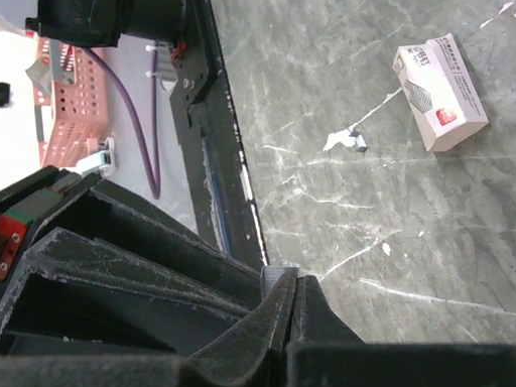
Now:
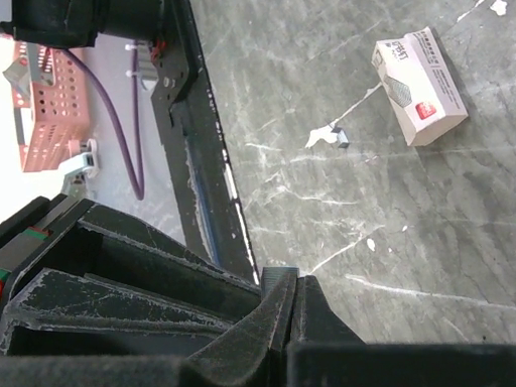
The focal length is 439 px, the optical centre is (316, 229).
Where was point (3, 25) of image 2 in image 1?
[29, 21]
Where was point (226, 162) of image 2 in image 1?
[242, 164]
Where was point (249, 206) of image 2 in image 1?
[264, 207]
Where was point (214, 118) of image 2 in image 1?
[232, 119]
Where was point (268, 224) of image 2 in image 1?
[283, 226]
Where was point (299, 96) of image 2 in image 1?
[318, 99]
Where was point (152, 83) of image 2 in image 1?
[171, 84]
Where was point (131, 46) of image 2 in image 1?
[152, 47]
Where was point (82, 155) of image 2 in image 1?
[99, 153]
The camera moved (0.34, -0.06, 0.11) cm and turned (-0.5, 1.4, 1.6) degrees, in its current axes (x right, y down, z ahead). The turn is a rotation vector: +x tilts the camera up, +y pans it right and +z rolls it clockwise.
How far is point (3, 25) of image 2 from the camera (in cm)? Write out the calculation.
In image 1: (29, 21)
Lens distortion: small
Corrected for the turn = (29, 21) rotated by (0.5, -1.4, -1.6) degrees = (6, 21)
Shift in y = 21 - 25 = -4 px, too small to triangulate
Estimated depth: about 36.1 cm
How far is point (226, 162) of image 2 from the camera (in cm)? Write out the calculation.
In image 1: (242, 164)
Lens distortion: small
Corrected for the turn = (242, 164) rotated by (0.5, -1.4, -1.6) degrees = (229, 162)
Shift in x = 229 - 226 = 3 px, too small to triangulate
Estimated depth: about 40.2 cm
